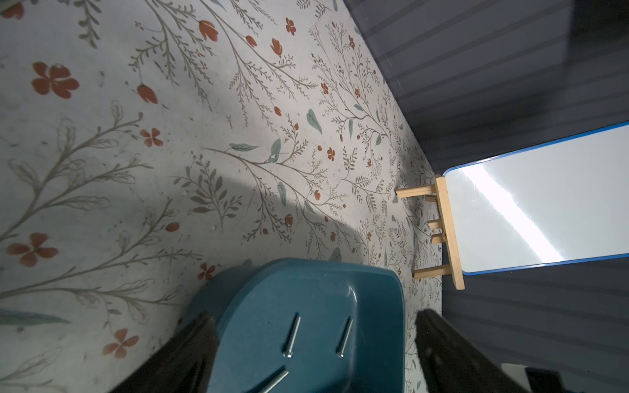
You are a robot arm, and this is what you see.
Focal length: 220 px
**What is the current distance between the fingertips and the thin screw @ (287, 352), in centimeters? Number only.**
13.2

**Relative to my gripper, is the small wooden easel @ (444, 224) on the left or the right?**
right

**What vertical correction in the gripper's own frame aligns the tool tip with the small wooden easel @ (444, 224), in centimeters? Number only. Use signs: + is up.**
-13.6

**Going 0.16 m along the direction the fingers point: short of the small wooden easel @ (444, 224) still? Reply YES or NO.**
YES

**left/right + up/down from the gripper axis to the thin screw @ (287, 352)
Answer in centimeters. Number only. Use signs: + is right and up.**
[-2.3, -11.8]

